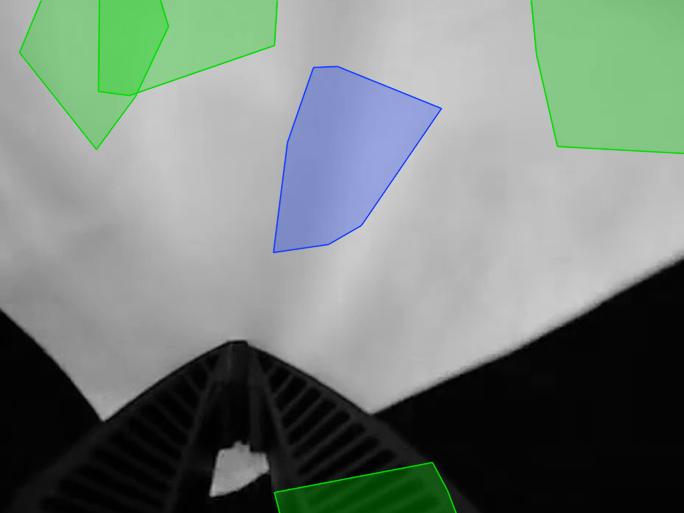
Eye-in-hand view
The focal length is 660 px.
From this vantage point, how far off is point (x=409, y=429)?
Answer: 14.6 centimetres
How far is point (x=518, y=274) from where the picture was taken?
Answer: 13.7 centimetres
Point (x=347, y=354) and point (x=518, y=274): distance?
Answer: 3.8 centimetres
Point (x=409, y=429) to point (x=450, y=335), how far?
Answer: 2.4 centimetres
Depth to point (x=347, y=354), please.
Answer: 13.7 centimetres
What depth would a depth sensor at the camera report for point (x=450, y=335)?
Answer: 14.0 centimetres
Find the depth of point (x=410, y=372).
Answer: 14.1 centimetres
